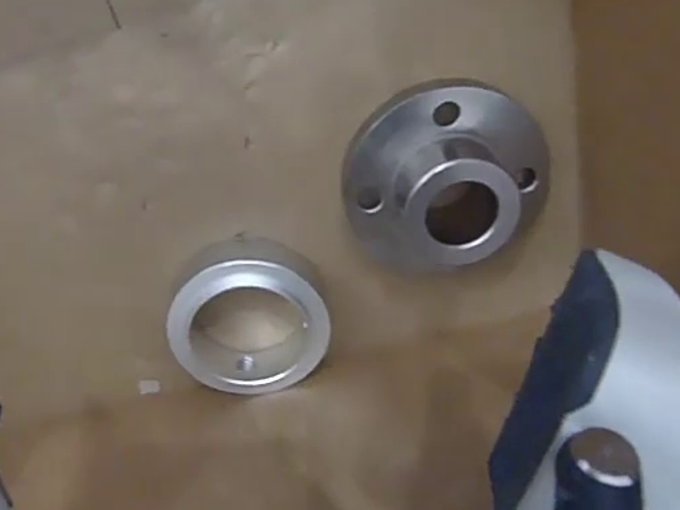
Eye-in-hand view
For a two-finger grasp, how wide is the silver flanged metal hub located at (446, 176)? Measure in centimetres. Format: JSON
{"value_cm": 5.6}
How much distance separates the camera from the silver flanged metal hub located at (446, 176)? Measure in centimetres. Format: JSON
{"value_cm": 16.1}
